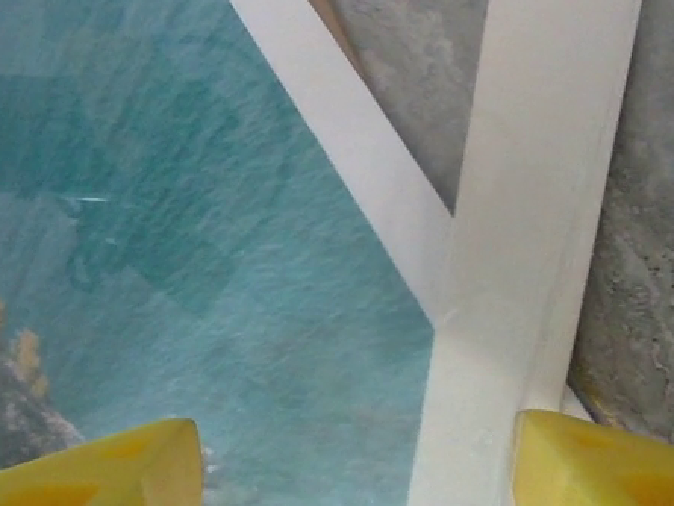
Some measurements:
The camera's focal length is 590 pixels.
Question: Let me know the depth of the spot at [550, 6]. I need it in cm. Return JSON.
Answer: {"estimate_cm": 9.9}

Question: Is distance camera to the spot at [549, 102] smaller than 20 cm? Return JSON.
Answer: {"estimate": true}

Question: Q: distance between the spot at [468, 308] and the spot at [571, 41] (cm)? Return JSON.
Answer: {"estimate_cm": 5.2}

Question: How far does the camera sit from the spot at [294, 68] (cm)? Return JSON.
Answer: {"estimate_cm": 12.9}

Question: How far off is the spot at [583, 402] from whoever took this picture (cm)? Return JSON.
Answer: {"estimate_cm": 10.6}

